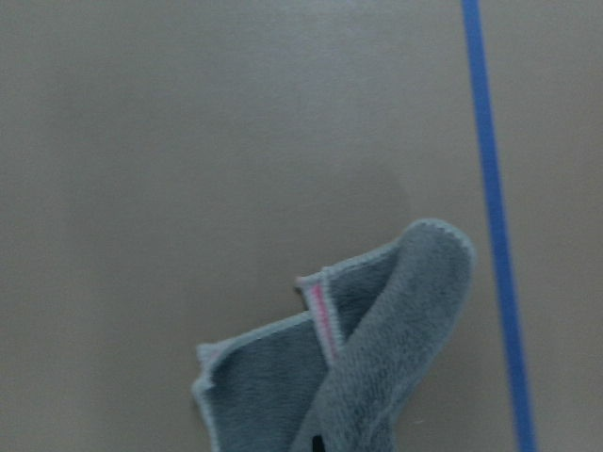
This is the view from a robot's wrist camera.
depth at the surface at column 73, row 69 ... 221 mm
the surface at column 220, row 119 depth estimate ... 225 mm
the surface at column 428, row 369 z-depth ... 218 mm
the surface at column 431, row 276 to the surface at column 428, row 369 straight line ... 50 mm
true distance the surface at column 73, row 69 to the surface at column 413, row 255 ... 195 mm
depth at the surface at column 33, row 329 ... 205 mm
the surface at column 431, row 276 z distance from camera ... 206 mm
the surface at column 413, row 255 depth value ... 210 mm
